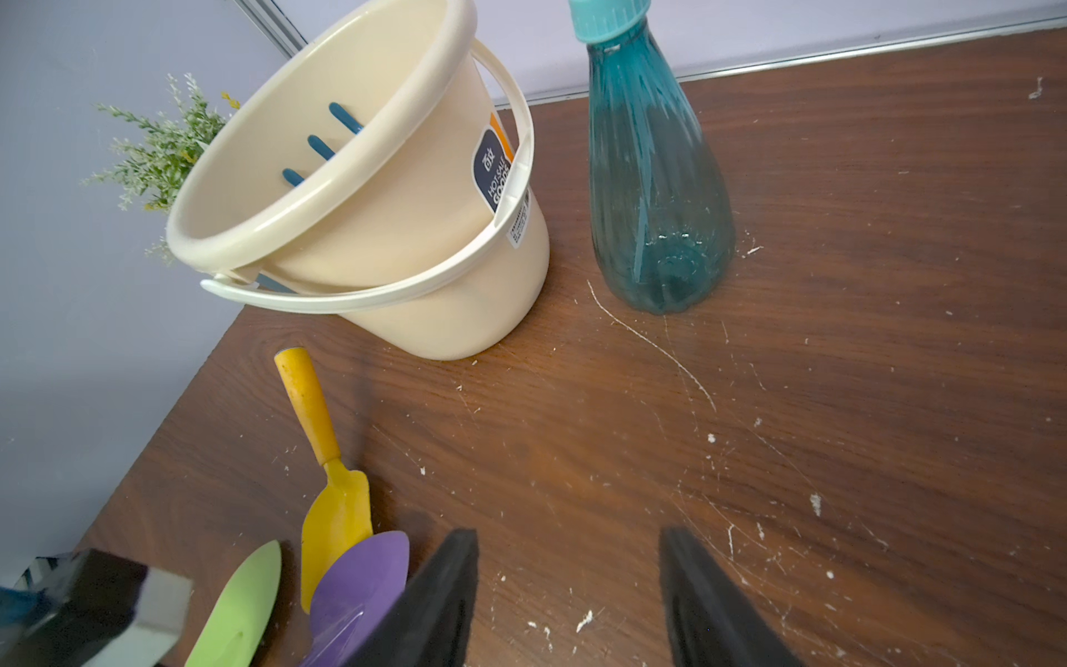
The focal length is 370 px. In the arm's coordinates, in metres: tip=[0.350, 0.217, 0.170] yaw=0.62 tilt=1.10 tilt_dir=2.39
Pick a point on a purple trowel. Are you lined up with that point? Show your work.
Purple trowel: at (361, 587)
Going straight down, the gripper lands at: (649, 582)
Gap right in the image ≈ -0.199 m
Gap up in the image ≈ -0.003 m
Image right, in the arm's axes = (cos(yaw), sin(yaw)) = (cos(0.62), sin(0.62)) = (0.814, 0.581)
Image up, in the arm's axes = (-sin(yaw), cos(yaw)) = (-0.581, 0.814)
Move = gap right × image right + gap up × image up = -0.199 × (0.814, 0.581) + (-0.003) × (-0.581, 0.814) = (-0.160, -0.118) m
Target = tip + move = (0.350, 0.217) + (-0.160, -0.118) = (0.190, 0.099) m
Distance to move = √((-0.160)² + (-0.118)²) = 0.199 m
Lined up (within 0.02 m)? 0.199 ≥ 0.02, so no
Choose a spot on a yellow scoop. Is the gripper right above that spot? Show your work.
Yellow scoop: at (339, 515)
Going straight down, the gripper lands at: (649, 582)
Gap right in the image ≈ -0.244 m
Gap up in the image ≈ 0.044 m
Image right, in the arm's axes = (cos(yaw), sin(yaw)) = (cos(0.62), sin(0.62)) = (0.814, 0.581)
Image up, in the arm's axes = (-sin(yaw), cos(yaw)) = (-0.581, 0.814)
Move = gap right × image right + gap up × image up = -0.244 × (0.814, 0.581) + 0.044 × (-0.581, 0.814) = (-0.224, -0.106) m
Target = tip + move = (0.350, 0.217) + (-0.224, -0.106) = (0.126, 0.111) m
Distance to move = √((-0.224)² + (-0.106)²) = 0.248 m
Lined up (within 0.02 m)? 0.248 ≥ 0.02, so no
